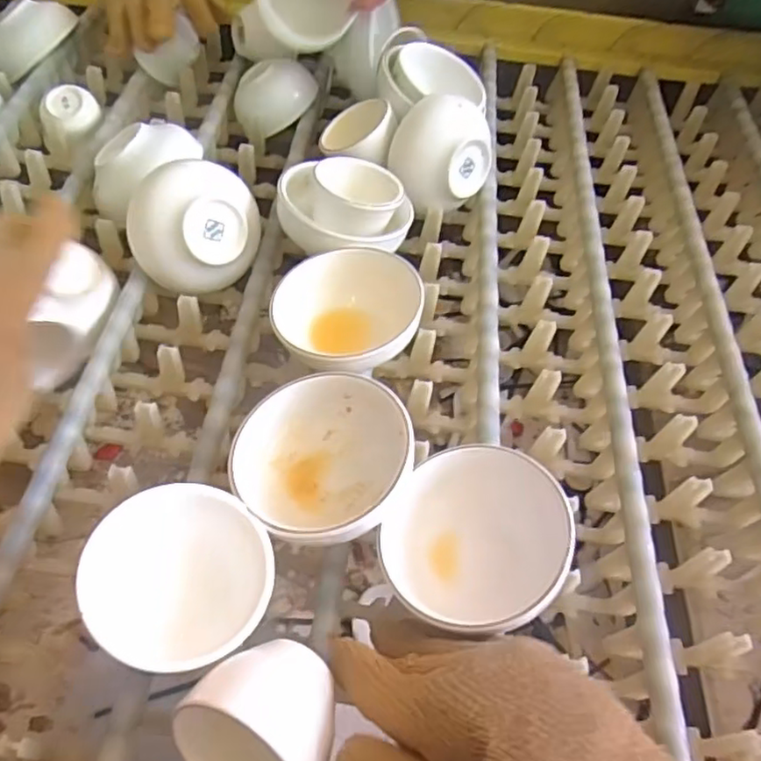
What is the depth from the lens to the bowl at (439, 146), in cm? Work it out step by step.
Edge pixels: (439, 94), (439, 210)
True size parallel to the image plane ≈ 11.2 cm
Apparent size = 210 − 94 = 116 px
Focal length ≈ 630 px
Distance = focal length × true size / apparent size = 630 × 11.2 / 116 = 60.8 cm
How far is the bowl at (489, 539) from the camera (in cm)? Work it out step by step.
Edge pixels: (378, 539), (575, 539)
True size parallel to the image plane ≈ 12.1 cm
Apparent size = 575 − 378 = 197 px
Distance = focal length × true size / apparent size = 630 × 12.1 / 197 = 38.7 cm
